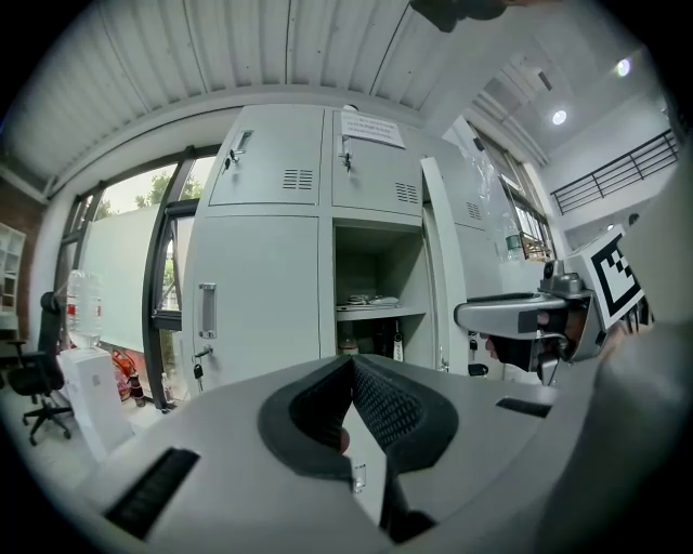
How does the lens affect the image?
It gives a wide fisheye view with curved lines and dark corners.
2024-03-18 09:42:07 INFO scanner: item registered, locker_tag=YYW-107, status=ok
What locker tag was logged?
YYW-107
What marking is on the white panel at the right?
It has a black and white square pattern, like a fiducial marker.
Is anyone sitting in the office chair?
No, it's empty.
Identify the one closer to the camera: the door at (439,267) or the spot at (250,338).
the spot at (250,338)
